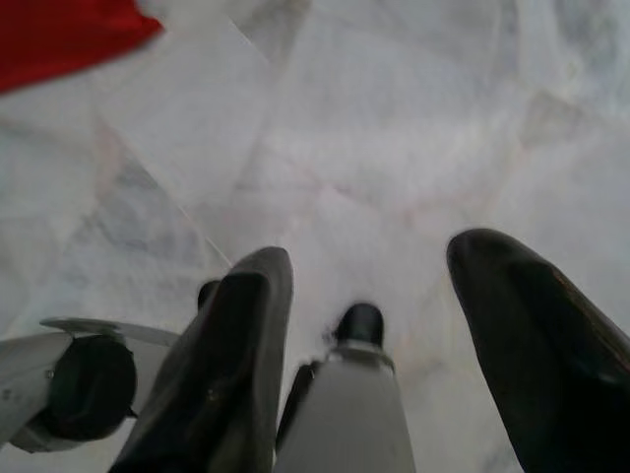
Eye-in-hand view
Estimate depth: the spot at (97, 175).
About 71.8 centimetres from the camera.
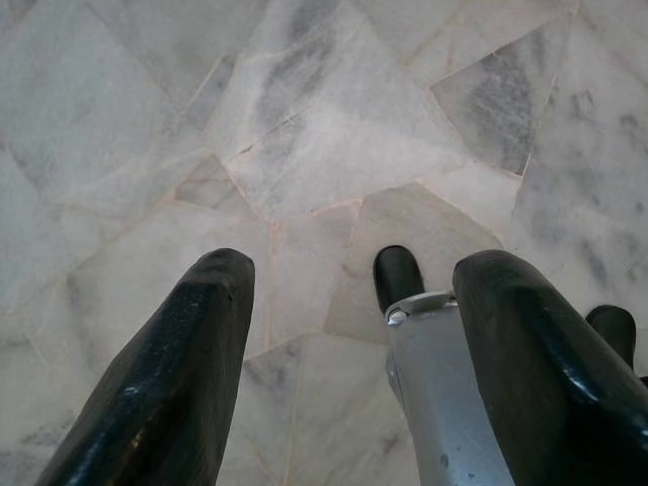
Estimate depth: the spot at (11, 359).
About 69.4 centimetres from the camera.
